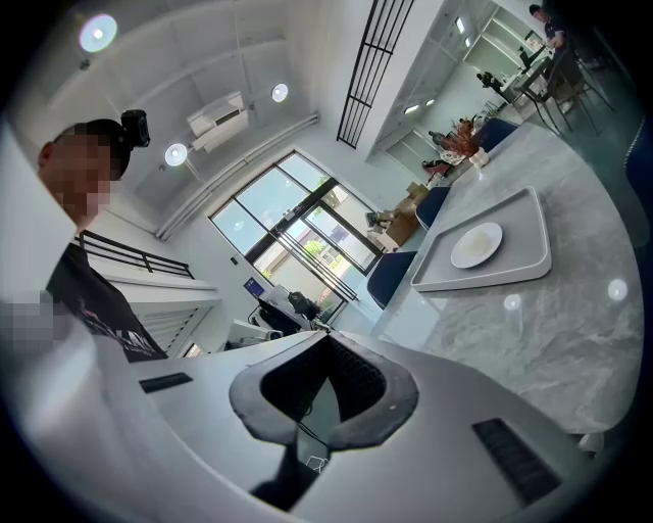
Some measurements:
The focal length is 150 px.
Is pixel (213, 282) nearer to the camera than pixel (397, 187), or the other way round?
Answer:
pixel (213, 282)
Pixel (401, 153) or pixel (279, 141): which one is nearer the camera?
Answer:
Looks like pixel (279, 141).
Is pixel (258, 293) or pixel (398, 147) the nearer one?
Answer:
The nearer one is pixel (258, 293).
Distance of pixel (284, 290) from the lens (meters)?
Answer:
It's roughly 3.02 m from the lens.
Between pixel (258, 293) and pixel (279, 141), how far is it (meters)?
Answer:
Roughly 4.29 m in a straight line.
